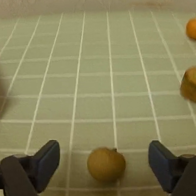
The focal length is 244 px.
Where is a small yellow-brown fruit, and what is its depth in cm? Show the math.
Location: (105, 164)
Opposite edges: (86, 165), (126, 165)
Apparent size = 126 - 86 = 40 px
Physical size ≈ 2.7 cm
Distance = focal length · physical size / apparent size = 244 · 2.7 / 40 = 16.5 cm
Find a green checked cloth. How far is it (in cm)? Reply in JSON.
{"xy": [95, 69], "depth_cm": 27.8}
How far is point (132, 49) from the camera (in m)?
0.31
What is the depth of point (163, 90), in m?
0.25
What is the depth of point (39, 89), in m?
0.25
